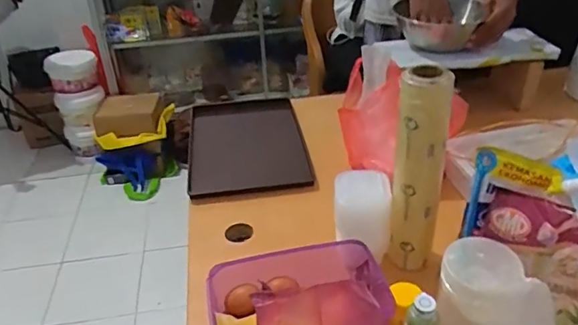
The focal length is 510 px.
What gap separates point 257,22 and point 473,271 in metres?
1.95

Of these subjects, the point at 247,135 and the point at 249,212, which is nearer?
the point at 249,212

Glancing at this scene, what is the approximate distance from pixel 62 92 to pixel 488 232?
209.5cm

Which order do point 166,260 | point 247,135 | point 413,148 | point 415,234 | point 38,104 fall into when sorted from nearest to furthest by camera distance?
point 413,148, point 415,234, point 247,135, point 166,260, point 38,104

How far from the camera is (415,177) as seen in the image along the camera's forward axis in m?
0.68

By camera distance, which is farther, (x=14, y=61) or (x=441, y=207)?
(x=14, y=61)

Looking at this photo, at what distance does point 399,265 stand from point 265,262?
0.694 feet

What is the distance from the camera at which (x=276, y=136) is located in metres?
1.36

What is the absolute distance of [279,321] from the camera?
1.623 feet

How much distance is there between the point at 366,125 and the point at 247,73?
1.82 metres

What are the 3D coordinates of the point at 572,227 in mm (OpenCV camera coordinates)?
(316, 73, 562)

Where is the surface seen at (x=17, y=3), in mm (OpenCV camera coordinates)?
(-1125, -659, 2095)

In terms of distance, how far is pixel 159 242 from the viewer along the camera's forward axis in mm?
1938

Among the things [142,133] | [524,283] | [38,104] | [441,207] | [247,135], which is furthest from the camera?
[38,104]

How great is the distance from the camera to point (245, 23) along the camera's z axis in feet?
7.66

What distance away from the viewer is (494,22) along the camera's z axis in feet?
3.48

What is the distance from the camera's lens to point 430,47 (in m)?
1.08

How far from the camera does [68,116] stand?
2.34 metres

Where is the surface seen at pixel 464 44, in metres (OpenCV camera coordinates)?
(0.374, -0.252, 1.078)

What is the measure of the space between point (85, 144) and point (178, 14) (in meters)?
0.73

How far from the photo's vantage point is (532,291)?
0.57 m

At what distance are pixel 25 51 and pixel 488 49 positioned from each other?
2079mm

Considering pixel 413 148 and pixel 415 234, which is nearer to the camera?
pixel 413 148
